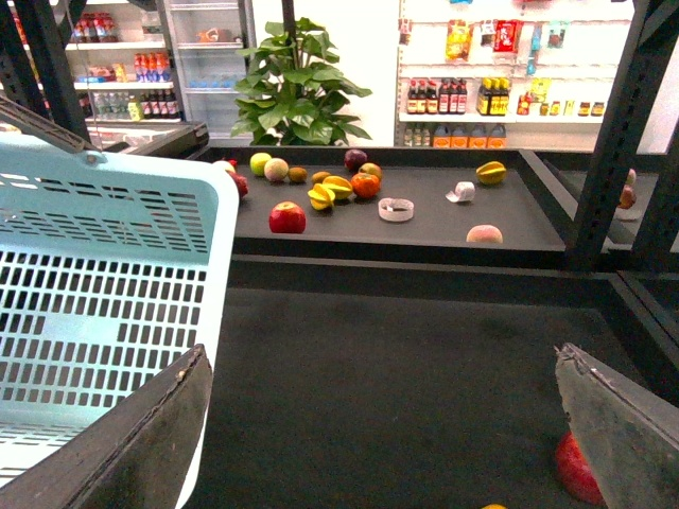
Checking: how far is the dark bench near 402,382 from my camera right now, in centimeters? That's 64.9 cm.
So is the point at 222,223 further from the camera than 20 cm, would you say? yes
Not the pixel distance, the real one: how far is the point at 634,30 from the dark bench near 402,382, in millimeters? Around 616 mm.
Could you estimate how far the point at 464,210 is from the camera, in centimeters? It's about 118.2 cm away.
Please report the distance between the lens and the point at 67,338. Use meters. Its depth is about 0.490 m.
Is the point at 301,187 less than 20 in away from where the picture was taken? no
